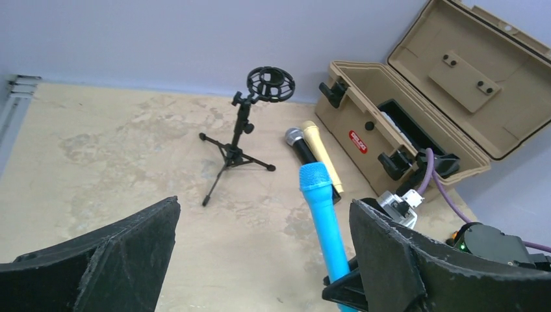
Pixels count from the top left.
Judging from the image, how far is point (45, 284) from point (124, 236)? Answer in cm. 3.1 cm
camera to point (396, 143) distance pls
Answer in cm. 62.5 cm
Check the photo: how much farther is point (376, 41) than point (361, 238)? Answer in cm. 71.8 cm
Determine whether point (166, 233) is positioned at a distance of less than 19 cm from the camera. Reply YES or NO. YES
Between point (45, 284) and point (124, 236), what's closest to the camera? Point (45, 284)
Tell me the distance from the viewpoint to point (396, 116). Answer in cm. 84.6 cm
